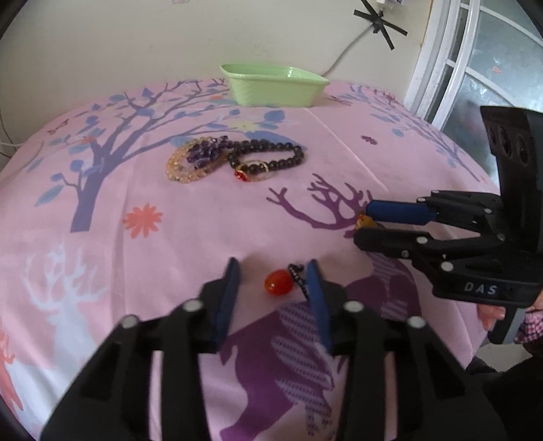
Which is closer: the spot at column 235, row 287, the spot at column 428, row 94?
the spot at column 235, row 287
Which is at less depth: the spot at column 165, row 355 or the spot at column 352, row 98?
The spot at column 165, row 355 sits closer.
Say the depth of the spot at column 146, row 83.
Somewhere near 13.4 inches.
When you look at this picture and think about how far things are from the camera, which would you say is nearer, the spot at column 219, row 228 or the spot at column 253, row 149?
The spot at column 219, row 228.
